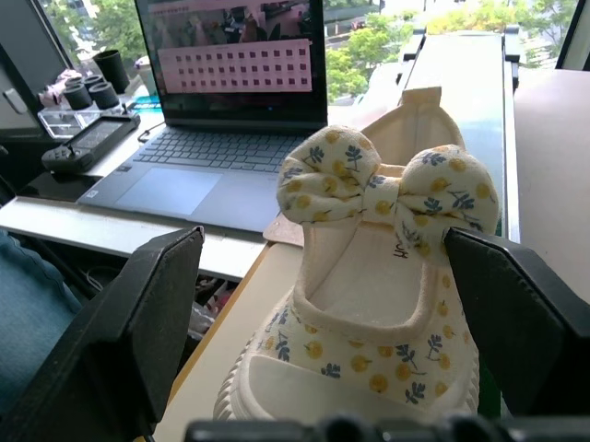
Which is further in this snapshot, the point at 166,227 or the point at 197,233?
the point at 166,227

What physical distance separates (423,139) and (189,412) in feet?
0.692

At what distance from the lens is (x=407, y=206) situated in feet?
0.398

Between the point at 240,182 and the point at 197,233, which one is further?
the point at 240,182

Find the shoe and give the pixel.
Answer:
(377,295)

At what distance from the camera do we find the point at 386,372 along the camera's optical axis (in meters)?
0.141

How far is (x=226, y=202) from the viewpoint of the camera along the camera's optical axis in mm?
486

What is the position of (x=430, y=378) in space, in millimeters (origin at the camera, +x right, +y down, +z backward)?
(52, 60, -139)

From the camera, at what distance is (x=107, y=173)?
1.978 ft

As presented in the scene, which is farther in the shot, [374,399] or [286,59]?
[286,59]

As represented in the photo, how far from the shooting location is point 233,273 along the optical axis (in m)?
0.398

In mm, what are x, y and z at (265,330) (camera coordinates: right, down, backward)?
(-14, 53, -179)

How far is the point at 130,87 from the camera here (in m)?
0.922

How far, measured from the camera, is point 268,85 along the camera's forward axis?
581 mm

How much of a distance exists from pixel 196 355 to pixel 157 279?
0.195 m

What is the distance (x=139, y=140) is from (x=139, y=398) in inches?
26.88

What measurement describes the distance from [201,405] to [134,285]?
0.183m

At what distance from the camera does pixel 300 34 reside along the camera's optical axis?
525 millimetres
